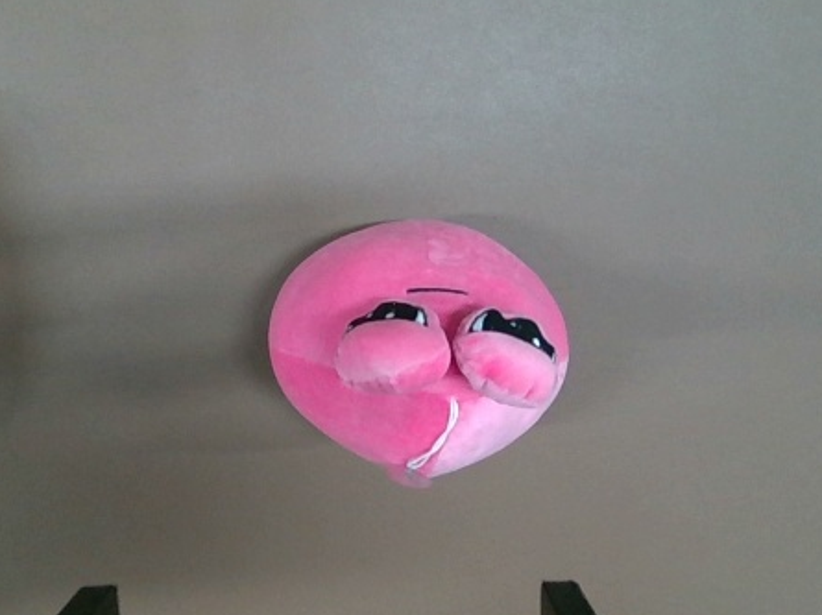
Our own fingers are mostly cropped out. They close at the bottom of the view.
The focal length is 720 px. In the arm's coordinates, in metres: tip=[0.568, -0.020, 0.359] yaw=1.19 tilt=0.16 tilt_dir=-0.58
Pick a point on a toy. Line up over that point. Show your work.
Toy: at (420, 342)
Spot straight below the gripper: (362, 362)
Offset right in the picture ≈ 0.027 m
Offset up in the picture ≈ 0.011 m
Picture right, in the arm's axes = (cos(yaw), sin(yaw)) = (cos(1.19), sin(1.19)) = (0.372, 0.928)
Picture up, in the arm's axes = (-sin(yaw), cos(yaw)) = (-0.928, 0.372)
Move = offset right · picture right + offset up · picture up = 0.027 · (0.372, 0.928) + 0.011 · (-0.928, 0.372) = (0.000, 0.029) m
Goal = tip + move = (0.568, -0.020) + (0.000, 0.029) = (0.568, 0.009) m
Length of the move = √(0.000² + 0.029²) = 0.029 m
Already lined up (within 0.02 m)? 0.029 ≥ 0.02, so no
